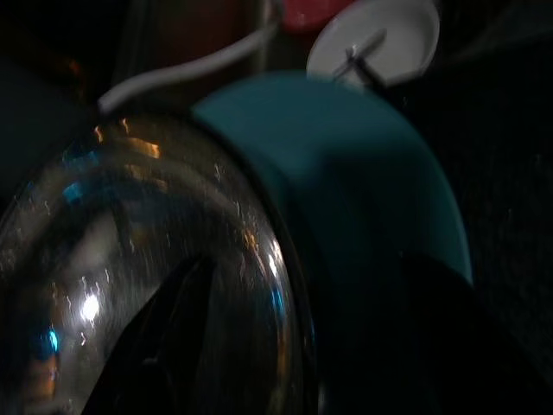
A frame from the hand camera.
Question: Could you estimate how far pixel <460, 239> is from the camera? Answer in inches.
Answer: Looks like 4.6 inches.

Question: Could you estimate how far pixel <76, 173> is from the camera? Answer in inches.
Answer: Looks like 6.1 inches.

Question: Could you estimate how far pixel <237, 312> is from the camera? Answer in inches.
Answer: Looks like 4.4 inches.

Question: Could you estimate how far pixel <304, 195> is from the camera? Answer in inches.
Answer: Looks like 6.4 inches.

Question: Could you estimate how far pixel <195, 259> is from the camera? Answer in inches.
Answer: Looks like 4.2 inches.

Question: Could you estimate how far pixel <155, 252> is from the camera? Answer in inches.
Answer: Looks like 5.5 inches.

